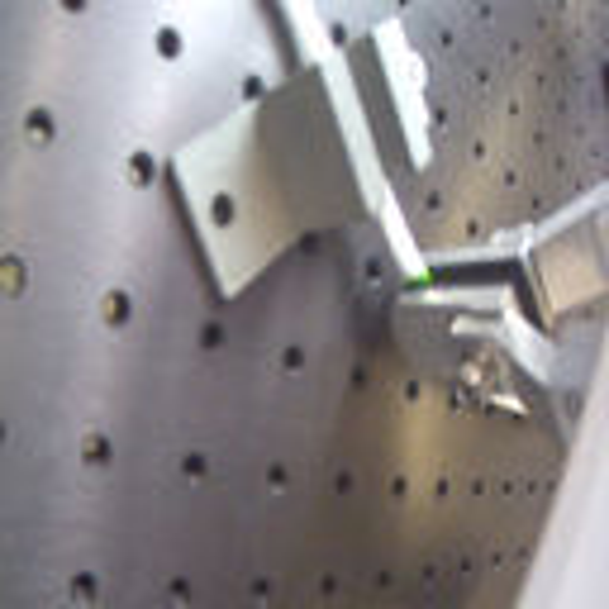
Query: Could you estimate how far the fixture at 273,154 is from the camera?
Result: 0.127 metres from the camera.
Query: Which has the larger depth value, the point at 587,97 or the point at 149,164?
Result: The point at 587,97.
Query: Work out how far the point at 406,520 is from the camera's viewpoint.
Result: Roughly 0.167 metres.
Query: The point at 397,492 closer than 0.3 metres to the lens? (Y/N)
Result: Y
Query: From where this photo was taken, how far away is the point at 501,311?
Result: About 0.107 metres from the camera.
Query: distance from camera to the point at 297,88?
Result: That's 0.111 metres.
